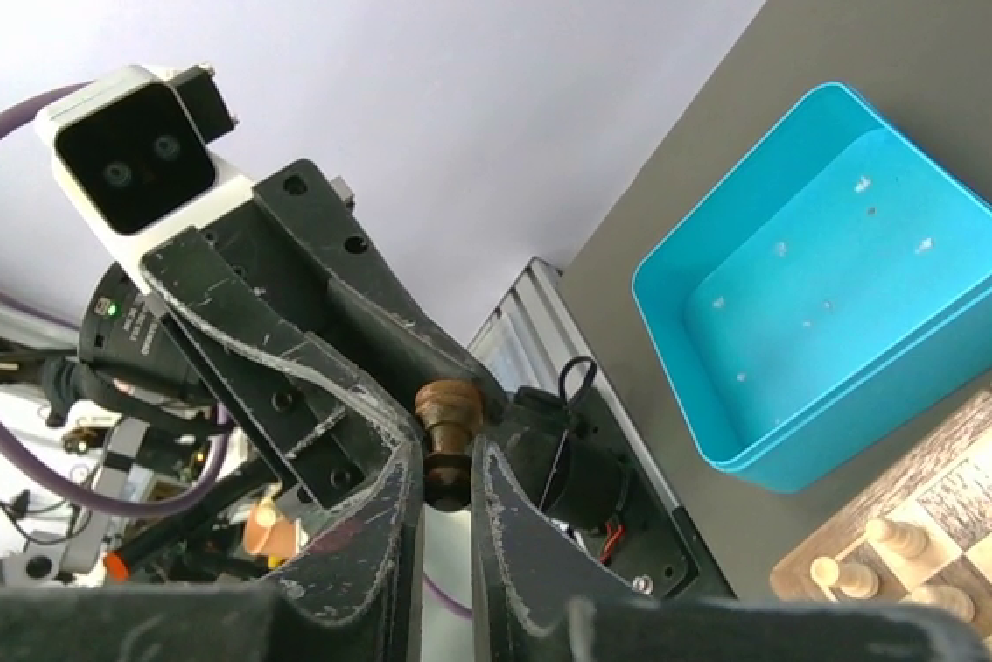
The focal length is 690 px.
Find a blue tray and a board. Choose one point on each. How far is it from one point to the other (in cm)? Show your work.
Blue tray: at (842, 282), depth: about 41.8 cm
Board: at (957, 487), depth: about 30.5 cm
Offset in the image plane: about 10.6 cm
Depth offset = 41.8 - 30.5 = 11.3 cm
Total distance = sqrt(offset in the image plane^2 + depth offset^2) = sqrt(10.6^2 + 11.3^2) = 15.5 cm
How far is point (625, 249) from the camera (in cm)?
62.6
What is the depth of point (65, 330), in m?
0.67
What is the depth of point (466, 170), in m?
0.68
